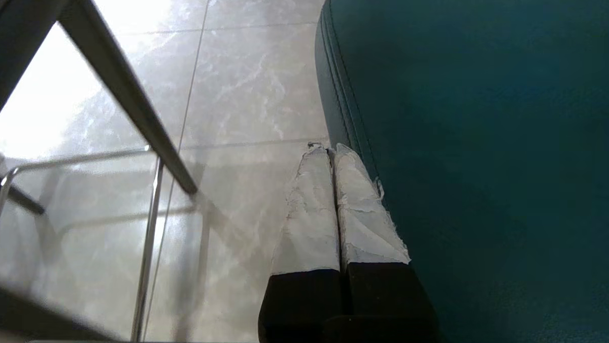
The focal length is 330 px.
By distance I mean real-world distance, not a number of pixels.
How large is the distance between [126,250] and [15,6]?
0.581 meters

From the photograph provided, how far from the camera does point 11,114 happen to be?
3.419 feet

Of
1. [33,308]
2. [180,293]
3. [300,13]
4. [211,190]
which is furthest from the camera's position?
[300,13]

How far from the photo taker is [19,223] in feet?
2.658

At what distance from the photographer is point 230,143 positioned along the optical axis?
37.53 inches

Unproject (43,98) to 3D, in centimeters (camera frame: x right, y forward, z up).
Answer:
(-87.7, 108.2, 24.4)

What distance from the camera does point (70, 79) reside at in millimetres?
1138

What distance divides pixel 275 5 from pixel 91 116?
843mm

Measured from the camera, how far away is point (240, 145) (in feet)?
3.107

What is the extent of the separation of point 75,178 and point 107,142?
140mm

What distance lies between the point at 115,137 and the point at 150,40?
19.80 inches

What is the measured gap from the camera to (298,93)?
3.498 ft

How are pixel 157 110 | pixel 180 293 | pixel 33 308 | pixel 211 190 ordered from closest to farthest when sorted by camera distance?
1. pixel 33 308
2. pixel 180 293
3. pixel 211 190
4. pixel 157 110

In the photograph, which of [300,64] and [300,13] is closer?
[300,64]

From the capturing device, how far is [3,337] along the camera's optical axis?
26.9 cm

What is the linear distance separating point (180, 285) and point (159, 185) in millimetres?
226

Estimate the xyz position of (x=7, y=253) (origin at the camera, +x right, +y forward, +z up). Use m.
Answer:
(-0.712, 0.765, -0.196)

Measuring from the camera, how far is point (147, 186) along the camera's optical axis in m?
0.870

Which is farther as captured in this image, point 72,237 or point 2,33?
point 72,237

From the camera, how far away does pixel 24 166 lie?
0.733 metres

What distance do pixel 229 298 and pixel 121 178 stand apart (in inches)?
18.34

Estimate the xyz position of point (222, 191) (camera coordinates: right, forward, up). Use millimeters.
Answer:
(-215, 856, -53)

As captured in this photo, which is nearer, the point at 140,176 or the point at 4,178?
the point at 4,178
